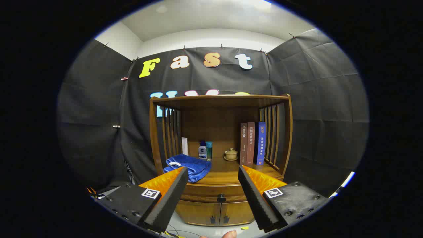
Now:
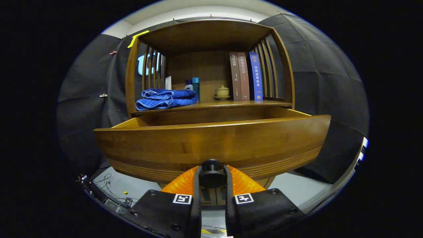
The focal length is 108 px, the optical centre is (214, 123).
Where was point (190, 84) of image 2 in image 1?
[203, 146]
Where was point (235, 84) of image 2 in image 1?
[242, 153]
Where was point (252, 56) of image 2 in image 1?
[260, 126]
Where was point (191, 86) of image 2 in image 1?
[204, 147]
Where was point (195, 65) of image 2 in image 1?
[208, 124]
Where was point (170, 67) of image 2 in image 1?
[184, 122]
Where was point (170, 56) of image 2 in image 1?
[184, 110]
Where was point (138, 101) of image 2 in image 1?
[165, 169]
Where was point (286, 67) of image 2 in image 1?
[285, 150]
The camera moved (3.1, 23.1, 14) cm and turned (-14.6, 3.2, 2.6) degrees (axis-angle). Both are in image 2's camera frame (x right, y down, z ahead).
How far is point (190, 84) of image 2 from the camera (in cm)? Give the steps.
Same point in image 1: (203, 146)
Lens distortion: too large to triangulate
Depth by eye ~ 54.3 cm
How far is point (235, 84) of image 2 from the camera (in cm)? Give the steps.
Same point in image 1: (242, 153)
Lens distortion: too large to triangulate
Depth by eye ~ 44.7 cm
